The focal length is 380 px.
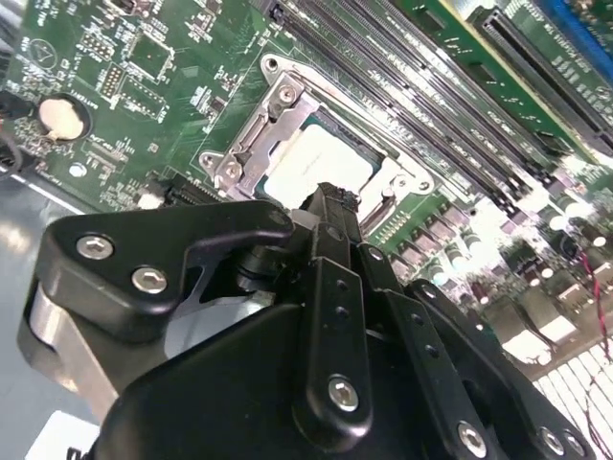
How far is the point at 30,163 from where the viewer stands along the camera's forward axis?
0.195 meters

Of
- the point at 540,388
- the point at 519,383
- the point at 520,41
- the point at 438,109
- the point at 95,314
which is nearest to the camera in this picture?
the point at 95,314

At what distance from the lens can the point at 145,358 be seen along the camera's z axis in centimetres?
6.7

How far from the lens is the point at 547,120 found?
0.145 m

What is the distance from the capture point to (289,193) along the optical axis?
18.9 centimetres

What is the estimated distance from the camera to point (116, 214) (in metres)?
0.080

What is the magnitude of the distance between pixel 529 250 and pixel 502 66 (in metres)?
0.112

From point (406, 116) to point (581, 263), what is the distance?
130 mm

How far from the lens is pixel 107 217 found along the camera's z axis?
0.078 m

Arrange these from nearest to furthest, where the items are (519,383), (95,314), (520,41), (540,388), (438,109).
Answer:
(95,314) → (519,383) → (520,41) → (438,109) → (540,388)

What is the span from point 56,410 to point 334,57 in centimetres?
17.3

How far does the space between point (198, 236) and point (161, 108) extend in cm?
11.7

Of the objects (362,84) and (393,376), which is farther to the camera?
(362,84)

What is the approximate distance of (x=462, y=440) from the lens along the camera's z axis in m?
0.063

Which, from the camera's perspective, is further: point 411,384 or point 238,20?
point 238,20

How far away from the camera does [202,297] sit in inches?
3.90

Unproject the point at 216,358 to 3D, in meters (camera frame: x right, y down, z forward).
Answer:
(-0.015, 0.022, 0.065)

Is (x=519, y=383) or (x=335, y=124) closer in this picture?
(x=519, y=383)

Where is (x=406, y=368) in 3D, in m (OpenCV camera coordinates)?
(0.021, 0.029, 0.079)

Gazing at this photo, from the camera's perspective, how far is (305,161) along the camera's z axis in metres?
0.181

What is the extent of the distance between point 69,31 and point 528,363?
0.943 ft

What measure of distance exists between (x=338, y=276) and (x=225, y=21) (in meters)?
0.125

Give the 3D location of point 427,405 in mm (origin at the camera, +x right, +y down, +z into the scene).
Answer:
(22, 32, 69)
